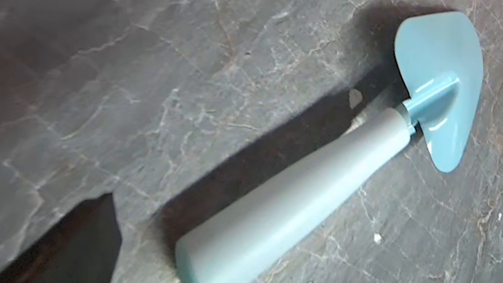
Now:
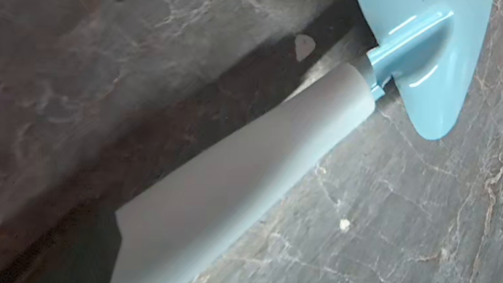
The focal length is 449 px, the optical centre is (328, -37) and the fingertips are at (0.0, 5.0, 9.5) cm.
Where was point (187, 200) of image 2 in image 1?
[280, 199]
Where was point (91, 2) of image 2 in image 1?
[231, 53]
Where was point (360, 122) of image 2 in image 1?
[393, 155]
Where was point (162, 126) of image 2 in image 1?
[266, 144]
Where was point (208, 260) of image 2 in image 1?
[288, 247]
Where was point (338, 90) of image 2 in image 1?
[386, 125]
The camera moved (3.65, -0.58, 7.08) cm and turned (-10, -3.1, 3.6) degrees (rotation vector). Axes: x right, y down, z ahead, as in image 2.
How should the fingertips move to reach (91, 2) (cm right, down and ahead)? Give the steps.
Same point in image 1: (231, 53)
Lens distortion: small
Corrected for the turn = (231, 53) rotated by (10, 3.1, -3.6) degrees = (261, -22)
Shift in x = 261 - 91 = 170 px
Pixels from centre = 261 - 328 = -67 px
Depth = (focal length · move right - pixels from centre · move ahead) / shift = (449 · 3.65 - (-67) · 7.08) / 170 = (1638.85 - (-474.36)) / 170 = 2113.21 / 170 = 12.4 cm
Right of the camera = (x - centre x) · depth / focal length = (91 - 328) · 12.4 / 449 = -6.5 cm
Down from the camera = (y - centre y) · depth / focal length = (2 - (-37)) · 12.4 / 449 = 1.1 cm
From the fingertips = (right, down, depth) - fingertips = (-6.5, 1.1, 12.4) - (0.0, 5.0, 9.5) = (-6.5, -3.9, 2.9) cm
Between the fingers? no
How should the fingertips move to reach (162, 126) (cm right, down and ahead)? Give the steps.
Same point in image 1: (266, 144)
Lens distortion: small
Corrected for the turn = (266, 144) rotated by (10, 3.1, -3.6) degrees = (302, 60)
Shift in x = 302 - 162 = 140 px
Pixels from centre = 302 - 328 = -26 px
Depth = (focal length · move right - pixels from centre · move ahead) / shift = (449 · 3.65 - (-26) · 7.08) / 140 = (1638.85 - (-184.08)) / 140 = 1822.93 / 140 = 13.0 cm
Right of the camera ≈ -4.8 cm
Down from the camera ≈ 4.4 cm
From the fingertips = (right, down, depth) - fingertips = (-4.8, 4.4, 13.0) - (0.0, 5.0, 9.5) = (-4.8, -0.6, 3.5) cm
Between the fingers? no
